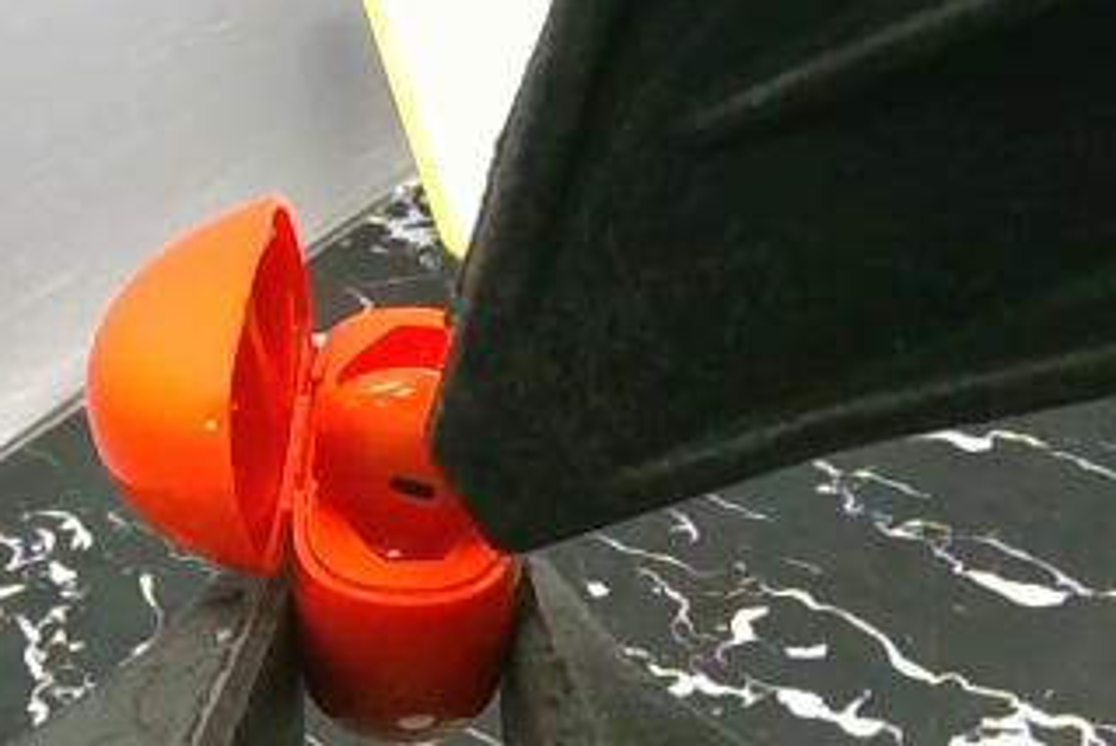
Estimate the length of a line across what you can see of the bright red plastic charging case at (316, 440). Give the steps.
Physical size ≈ 4.8 cm
Edges: (150, 261), (505, 643)
Apparent size = √((505 - 150)² + (643 - 261)²) = 521 px
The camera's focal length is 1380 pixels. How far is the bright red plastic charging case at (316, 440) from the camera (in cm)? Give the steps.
Distance from the camera = focal length × physical size / apparent size = 1380 × 4.8 / 521 = 12.7 cm
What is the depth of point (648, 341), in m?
0.09
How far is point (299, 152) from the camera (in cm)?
69.0
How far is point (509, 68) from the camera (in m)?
0.59
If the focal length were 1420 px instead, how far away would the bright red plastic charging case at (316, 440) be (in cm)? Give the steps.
Distance from the camera = focal length × physical size / apparent size = 1420 × 4.8 / 521 = 13.1 cm
